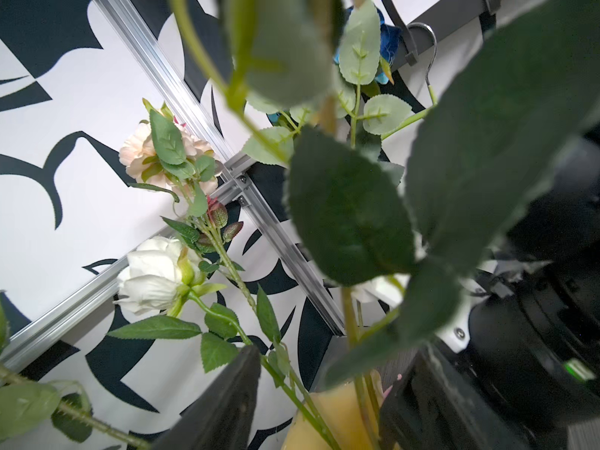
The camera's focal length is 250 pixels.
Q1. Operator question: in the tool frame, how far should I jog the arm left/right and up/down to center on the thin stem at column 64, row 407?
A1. left by 7.3 inches / down by 3.9 inches

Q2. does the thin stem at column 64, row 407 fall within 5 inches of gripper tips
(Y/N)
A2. N

